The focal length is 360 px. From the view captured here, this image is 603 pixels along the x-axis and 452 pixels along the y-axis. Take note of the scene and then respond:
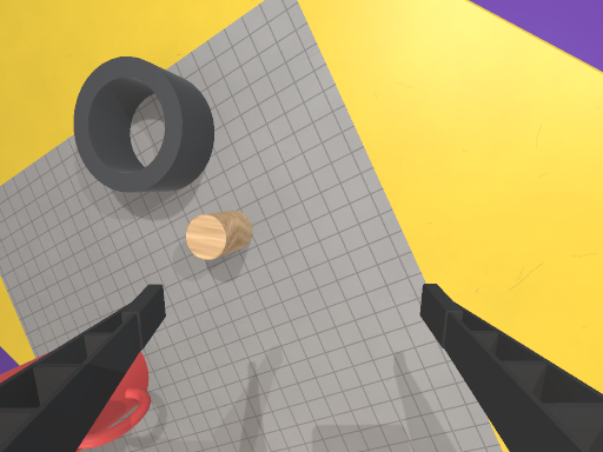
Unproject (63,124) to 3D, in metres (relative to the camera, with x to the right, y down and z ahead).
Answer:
(-0.246, -0.105, 0.376)

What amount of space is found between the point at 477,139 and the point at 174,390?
359 mm

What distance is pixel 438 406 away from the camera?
0.966 ft

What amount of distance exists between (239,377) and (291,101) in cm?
25.5

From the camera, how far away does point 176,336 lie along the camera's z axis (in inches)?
14.25

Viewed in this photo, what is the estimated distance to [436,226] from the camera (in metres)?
0.281

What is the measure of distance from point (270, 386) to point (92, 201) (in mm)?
257

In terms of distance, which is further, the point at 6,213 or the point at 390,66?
the point at 6,213

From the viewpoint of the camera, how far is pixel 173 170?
0.294m

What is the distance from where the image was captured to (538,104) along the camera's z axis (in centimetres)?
25.3

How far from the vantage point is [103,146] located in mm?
319

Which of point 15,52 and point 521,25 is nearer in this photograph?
point 15,52

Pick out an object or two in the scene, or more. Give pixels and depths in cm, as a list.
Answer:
- cylinder (218,234): 27.9 cm

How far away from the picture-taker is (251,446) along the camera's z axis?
13.78 inches

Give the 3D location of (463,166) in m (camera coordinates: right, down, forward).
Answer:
(0.120, -0.044, 0.271)

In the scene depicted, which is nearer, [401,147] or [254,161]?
[401,147]

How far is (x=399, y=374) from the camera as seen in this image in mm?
301

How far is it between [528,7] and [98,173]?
1043 millimetres
